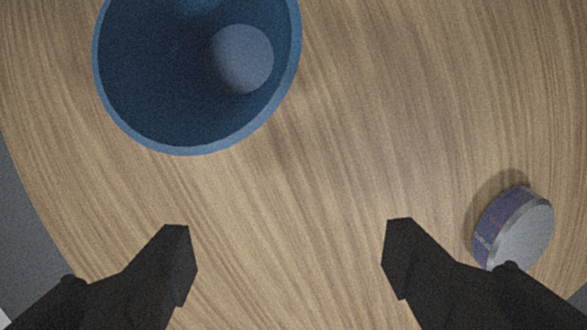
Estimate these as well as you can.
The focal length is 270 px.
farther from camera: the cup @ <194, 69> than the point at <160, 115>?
yes
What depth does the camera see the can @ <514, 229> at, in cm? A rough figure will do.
Approximately 16cm.
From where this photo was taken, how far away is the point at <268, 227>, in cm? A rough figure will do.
I'd estimate 19cm.
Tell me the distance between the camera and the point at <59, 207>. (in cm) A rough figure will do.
The depth is 19cm.
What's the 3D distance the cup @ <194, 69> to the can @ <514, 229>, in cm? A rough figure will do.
My estimate is 25cm.
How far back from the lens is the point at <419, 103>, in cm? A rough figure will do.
16cm from the camera.
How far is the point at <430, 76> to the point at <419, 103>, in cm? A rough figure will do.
Straight line: 2cm.
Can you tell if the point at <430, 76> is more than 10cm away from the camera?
yes
